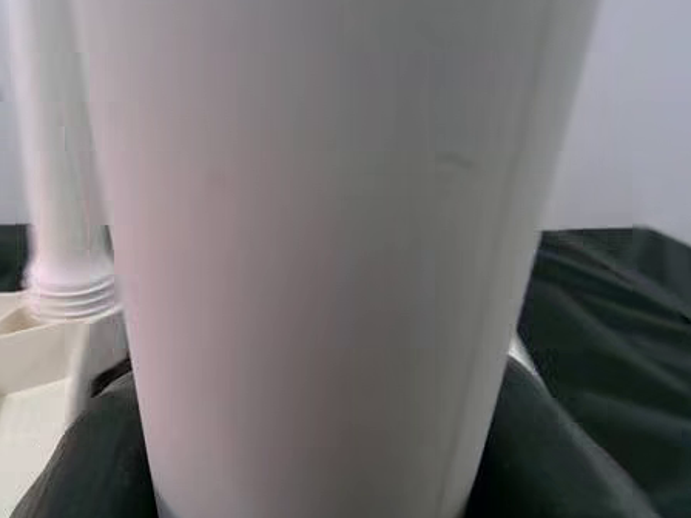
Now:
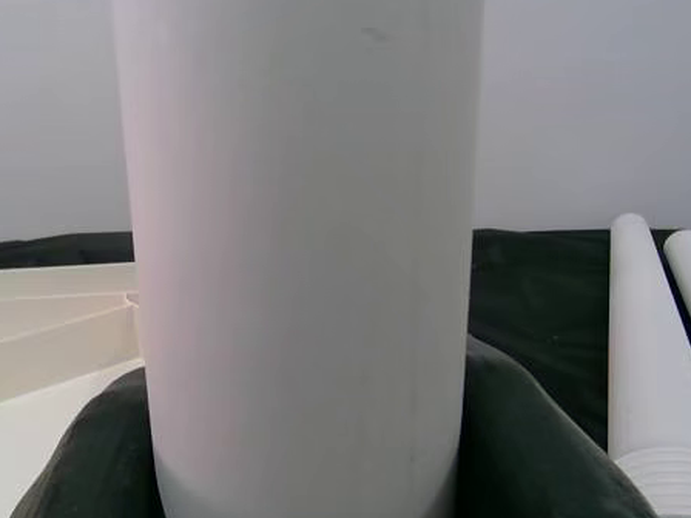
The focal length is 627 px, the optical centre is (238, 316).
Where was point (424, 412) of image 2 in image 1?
moved
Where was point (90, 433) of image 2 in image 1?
on the gripper
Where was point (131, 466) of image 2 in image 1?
on the gripper
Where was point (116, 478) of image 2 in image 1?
on the gripper
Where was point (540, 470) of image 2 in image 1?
on the gripper
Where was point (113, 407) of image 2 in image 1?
on the gripper
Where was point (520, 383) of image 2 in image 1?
on the gripper
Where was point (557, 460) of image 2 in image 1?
on the gripper
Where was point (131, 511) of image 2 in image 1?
on the gripper
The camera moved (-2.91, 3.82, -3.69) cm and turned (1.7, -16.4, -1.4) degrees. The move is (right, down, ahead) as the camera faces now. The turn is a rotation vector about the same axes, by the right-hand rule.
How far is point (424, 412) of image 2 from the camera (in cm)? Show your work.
Same point in image 1: it moved, so can't triangulate
Estimated depth ≈ 6.1 cm
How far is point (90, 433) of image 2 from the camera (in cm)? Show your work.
Same point in image 1: it moves with the camera, so can't triangulate
Estimated depth ≈ 6.8 cm
